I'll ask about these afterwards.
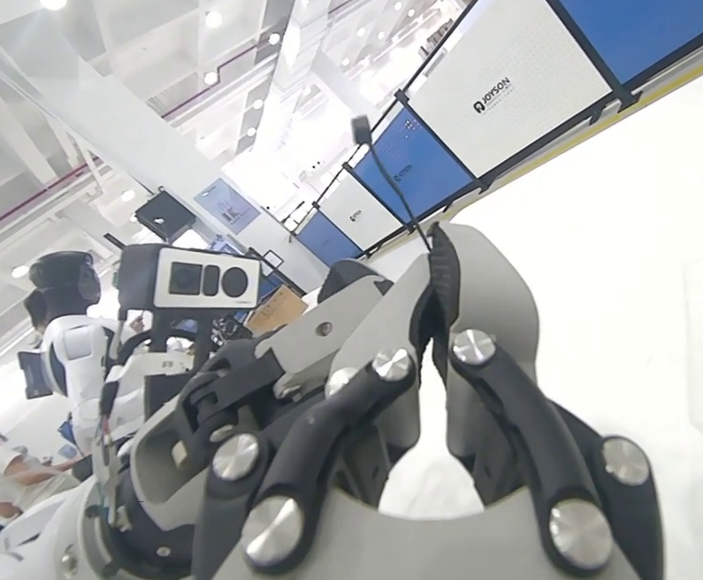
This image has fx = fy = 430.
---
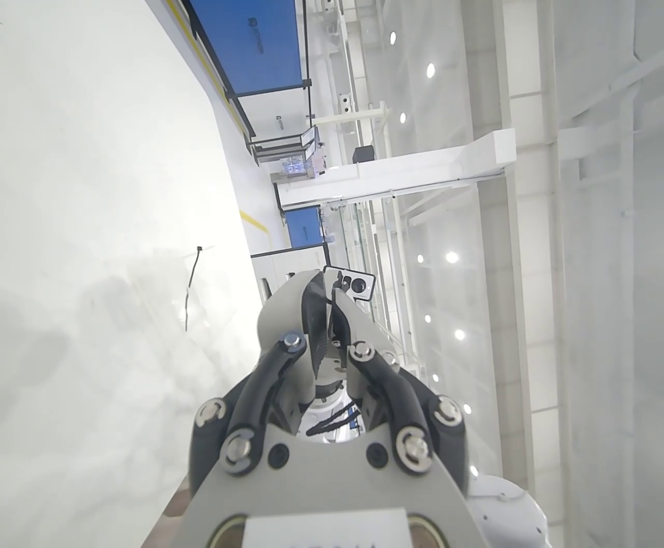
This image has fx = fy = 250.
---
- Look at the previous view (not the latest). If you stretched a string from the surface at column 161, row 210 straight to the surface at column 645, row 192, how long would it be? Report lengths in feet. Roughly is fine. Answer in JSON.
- {"result_ft": 18}
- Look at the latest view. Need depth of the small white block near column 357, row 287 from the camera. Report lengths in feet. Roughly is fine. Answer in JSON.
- {"result_ft": 1}
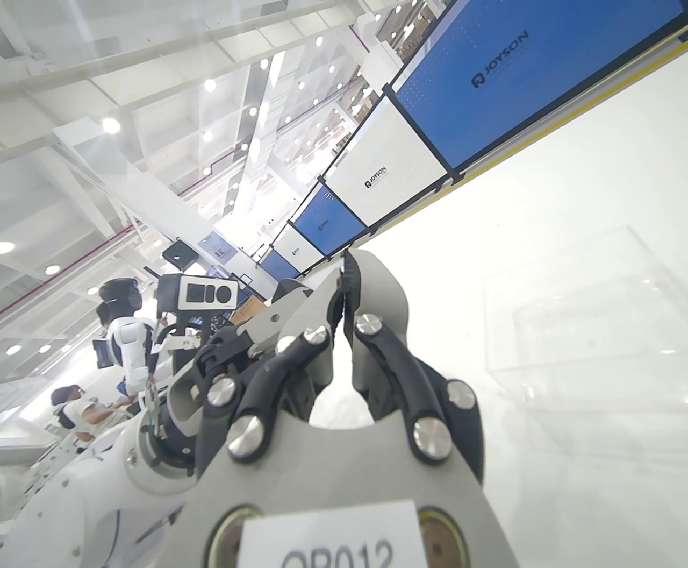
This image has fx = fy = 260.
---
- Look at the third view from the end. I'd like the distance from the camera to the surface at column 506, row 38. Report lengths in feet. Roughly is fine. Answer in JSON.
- {"result_ft": 7}
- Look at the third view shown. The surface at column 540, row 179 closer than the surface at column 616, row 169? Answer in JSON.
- {"result": false}
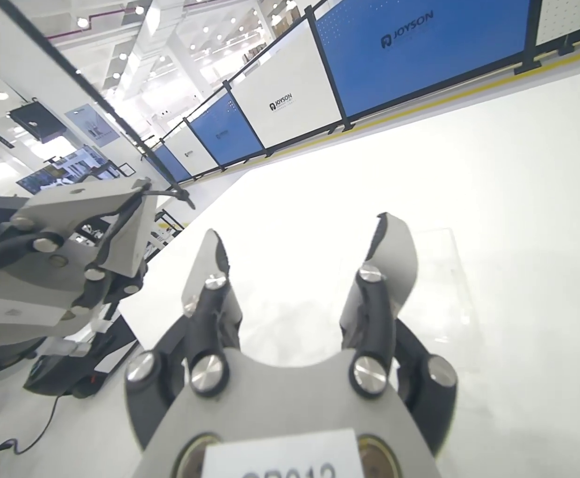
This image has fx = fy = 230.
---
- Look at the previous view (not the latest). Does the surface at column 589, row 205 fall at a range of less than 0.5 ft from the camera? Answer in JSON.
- {"result": false}
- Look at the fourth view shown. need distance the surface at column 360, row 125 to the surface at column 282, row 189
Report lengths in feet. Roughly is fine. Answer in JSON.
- {"result_ft": 7}
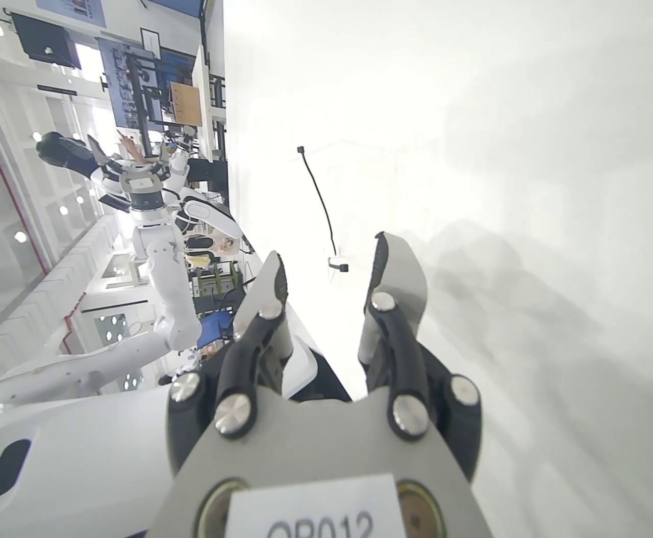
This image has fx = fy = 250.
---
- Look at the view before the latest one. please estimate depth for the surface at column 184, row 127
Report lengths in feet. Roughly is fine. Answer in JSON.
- {"result_ft": 11}
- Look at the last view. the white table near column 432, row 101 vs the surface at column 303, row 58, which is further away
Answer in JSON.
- {"result": "surface at column 303, row 58"}
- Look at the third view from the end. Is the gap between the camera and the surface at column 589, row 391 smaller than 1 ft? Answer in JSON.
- {"result": true}
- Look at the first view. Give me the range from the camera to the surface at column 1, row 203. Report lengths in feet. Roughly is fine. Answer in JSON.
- {"result_ft": 23}
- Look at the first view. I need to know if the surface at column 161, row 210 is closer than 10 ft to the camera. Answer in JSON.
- {"result": false}
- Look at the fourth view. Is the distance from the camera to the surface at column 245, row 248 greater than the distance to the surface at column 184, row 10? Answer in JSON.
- {"result": false}
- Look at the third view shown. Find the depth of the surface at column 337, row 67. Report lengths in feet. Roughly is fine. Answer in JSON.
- {"result_ft": 23}
